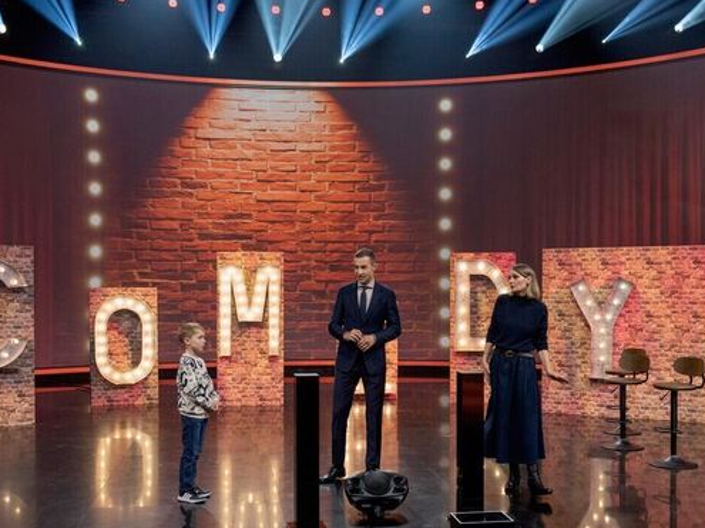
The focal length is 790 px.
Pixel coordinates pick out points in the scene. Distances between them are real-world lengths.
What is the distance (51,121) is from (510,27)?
256 inches

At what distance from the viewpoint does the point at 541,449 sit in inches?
209

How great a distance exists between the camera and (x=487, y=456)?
214 inches

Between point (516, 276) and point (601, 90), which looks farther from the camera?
point (601, 90)

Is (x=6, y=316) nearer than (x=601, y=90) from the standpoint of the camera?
Yes

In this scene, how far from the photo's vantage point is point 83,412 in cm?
875

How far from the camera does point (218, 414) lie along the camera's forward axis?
8.51 m

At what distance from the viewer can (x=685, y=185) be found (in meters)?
10.3

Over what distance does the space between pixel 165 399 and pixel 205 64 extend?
4.81 meters

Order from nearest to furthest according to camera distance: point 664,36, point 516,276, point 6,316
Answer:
point 516,276 → point 6,316 → point 664,36

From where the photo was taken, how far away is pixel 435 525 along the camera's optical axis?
15.3ft

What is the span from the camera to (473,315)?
9.16 m

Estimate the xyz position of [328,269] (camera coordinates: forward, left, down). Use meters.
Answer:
(11.60, 0.36, 0.08)

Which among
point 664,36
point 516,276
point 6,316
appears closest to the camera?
point 516,276

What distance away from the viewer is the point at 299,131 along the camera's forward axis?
11.6 meters

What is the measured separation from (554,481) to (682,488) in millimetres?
877

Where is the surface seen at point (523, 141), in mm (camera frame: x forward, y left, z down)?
(11408, -2474, -1773)

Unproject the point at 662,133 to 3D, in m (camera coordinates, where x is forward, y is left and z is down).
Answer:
(10.49, -4.13, -1.74)

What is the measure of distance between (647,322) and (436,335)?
382 cm

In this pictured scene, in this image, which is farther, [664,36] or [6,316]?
[664,36]

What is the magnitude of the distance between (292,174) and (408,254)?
2.06 metres

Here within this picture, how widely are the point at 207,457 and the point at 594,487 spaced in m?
3.03

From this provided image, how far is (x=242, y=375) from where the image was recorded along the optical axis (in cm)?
921
